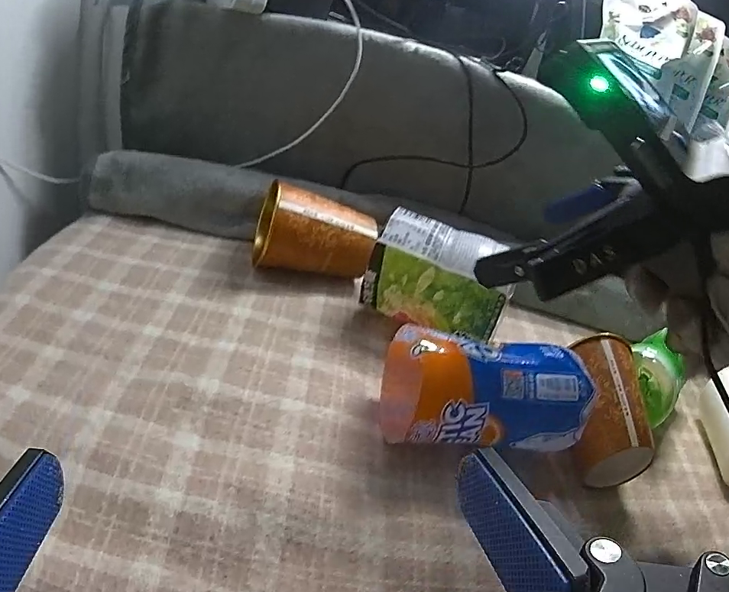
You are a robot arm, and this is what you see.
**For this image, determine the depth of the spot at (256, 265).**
It's roughly 34.9 cm from the lens.

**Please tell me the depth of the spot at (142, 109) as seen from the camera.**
Maybe 38.0 cm.

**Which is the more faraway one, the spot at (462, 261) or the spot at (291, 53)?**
The spot at (291, 53) is further.

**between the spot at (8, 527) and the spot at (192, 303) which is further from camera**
The spot at (192, 303), I'd say.

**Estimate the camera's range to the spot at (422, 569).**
Looks like 19.0 cm.

